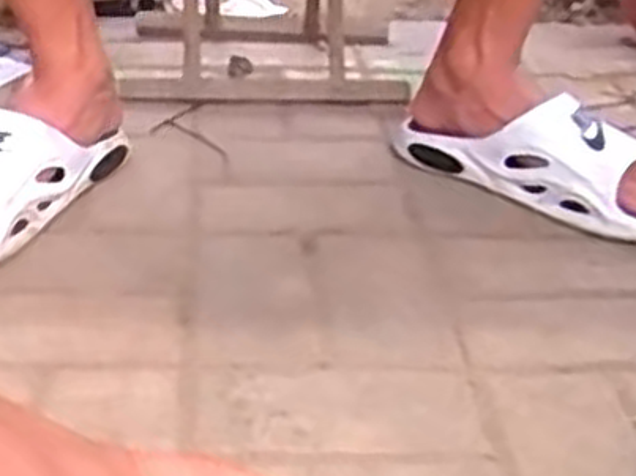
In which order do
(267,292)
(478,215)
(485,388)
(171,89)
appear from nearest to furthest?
1. (485,388)
2. (267,292)
3. (478,215)
4. (171,89)

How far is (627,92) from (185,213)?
0.49 m

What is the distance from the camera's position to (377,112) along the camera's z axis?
1.14 m

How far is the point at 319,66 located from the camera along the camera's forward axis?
1.23 meters

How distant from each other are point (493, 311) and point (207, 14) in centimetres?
68.5

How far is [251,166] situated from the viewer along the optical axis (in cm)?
107.8

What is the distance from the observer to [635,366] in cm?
77.8

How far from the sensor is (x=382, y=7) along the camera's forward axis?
1.58 meters

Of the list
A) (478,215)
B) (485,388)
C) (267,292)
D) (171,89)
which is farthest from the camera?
(171,89)

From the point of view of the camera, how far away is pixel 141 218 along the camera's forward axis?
96.3 centimetres

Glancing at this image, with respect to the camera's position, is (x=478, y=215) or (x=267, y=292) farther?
(x=478, y=215)

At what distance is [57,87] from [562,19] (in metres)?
0.75

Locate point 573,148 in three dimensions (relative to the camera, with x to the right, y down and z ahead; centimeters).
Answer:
(20.9, -7.4, 93.0)

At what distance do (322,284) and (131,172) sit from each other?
252mm

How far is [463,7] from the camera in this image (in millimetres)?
948

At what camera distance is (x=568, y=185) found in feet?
3.07

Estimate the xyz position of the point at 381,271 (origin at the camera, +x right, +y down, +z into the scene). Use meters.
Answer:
(0.050, 0.027, 0.905)

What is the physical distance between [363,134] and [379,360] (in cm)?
39.0

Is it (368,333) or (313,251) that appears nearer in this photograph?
(368,333)

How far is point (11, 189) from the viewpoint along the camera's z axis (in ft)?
2.93

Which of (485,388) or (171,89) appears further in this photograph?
(171,89)

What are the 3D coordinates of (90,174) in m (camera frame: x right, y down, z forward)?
(-0.203, -0.057, 0.981)

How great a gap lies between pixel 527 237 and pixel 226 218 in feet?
0.85
